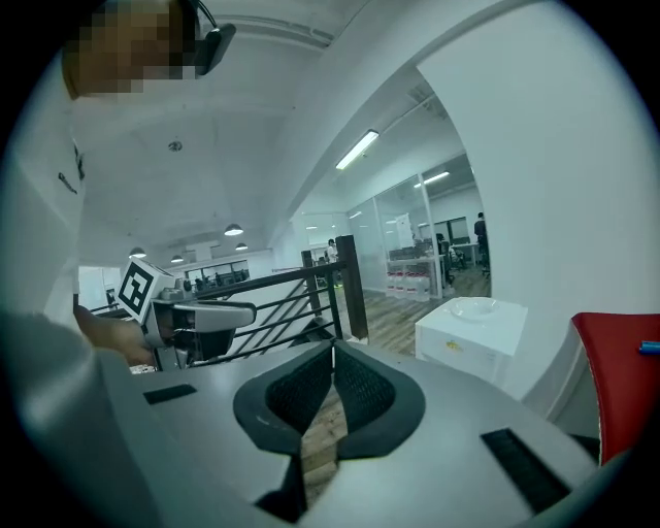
[INFO] the dispenser depth (from camera): 0.28 meters
[INFO] more distant: the spot at (418,309) or the spot at (339,244): the spot at (418,309)
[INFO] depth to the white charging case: can't see any white charging case
[INFO] 3D dist the spot at (473,238) to the spot at (414,222): 3.24 meters
